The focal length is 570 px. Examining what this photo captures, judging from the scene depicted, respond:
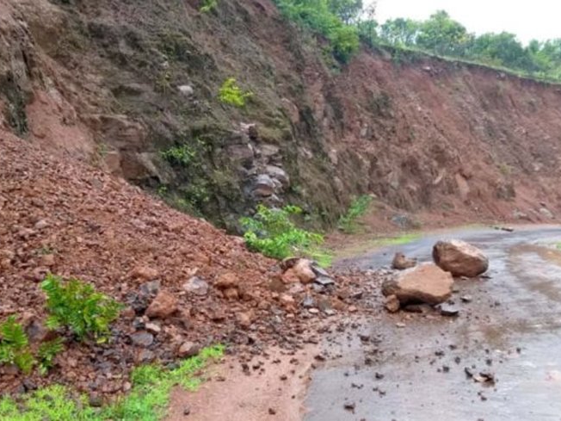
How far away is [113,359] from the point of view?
6.08 meters

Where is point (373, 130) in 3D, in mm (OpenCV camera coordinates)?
(4744, -4079, 29454)

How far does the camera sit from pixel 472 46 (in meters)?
47.1

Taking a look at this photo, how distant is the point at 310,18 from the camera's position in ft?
101

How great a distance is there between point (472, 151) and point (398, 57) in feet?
24.2

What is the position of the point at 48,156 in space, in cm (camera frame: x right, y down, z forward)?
(-407, -95, 987)

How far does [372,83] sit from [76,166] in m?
24.2

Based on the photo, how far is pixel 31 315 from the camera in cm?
605

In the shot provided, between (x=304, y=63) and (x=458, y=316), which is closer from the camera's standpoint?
(x=458, y=316)

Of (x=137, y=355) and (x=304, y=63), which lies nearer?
(x=137, y=355)

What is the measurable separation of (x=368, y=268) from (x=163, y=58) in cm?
876

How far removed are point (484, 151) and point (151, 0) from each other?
76.0 feet

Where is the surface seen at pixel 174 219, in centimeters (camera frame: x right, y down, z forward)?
(-190, 15, 1016)

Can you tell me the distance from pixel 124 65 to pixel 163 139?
8.63 ft

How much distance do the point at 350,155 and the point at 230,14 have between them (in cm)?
831

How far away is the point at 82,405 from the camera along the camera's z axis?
17.2 ft

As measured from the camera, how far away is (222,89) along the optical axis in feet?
61.2

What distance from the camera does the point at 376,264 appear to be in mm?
13618

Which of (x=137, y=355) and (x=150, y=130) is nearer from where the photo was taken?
(x=137, y=355)

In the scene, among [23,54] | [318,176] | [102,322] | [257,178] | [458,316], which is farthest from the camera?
[318,176]

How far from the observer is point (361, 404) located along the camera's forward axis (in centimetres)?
557

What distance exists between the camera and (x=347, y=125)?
28629 millimetres

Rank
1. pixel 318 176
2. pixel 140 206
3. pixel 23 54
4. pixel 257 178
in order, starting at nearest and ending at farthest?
pixel 140 206 → pixel 23 54 → pixel 257 178 → pixel 318 176
